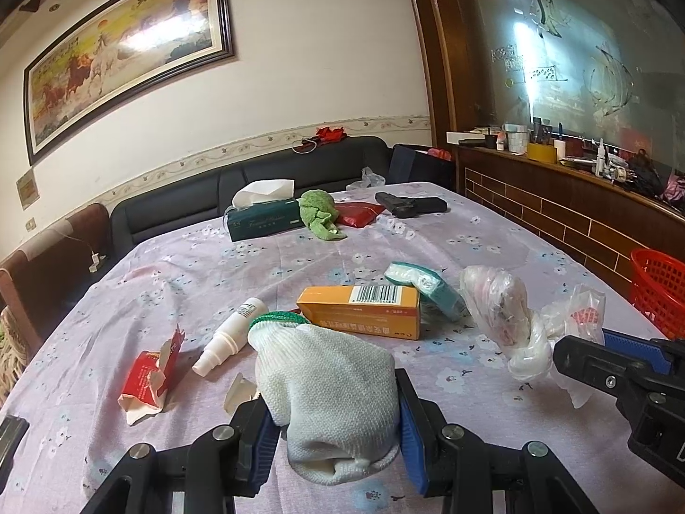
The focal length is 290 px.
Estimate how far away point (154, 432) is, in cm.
18.6
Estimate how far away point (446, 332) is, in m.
0.254
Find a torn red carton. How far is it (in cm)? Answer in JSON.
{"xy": [149, 382], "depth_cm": 19.3}
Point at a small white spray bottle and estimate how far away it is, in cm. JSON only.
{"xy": [229, 337], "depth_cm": 25.2}
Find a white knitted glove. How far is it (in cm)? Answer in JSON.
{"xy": [326, 394], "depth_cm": 8.5}
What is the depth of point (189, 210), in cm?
144.2
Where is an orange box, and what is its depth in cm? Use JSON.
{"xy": [364, 311], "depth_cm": 24.1}
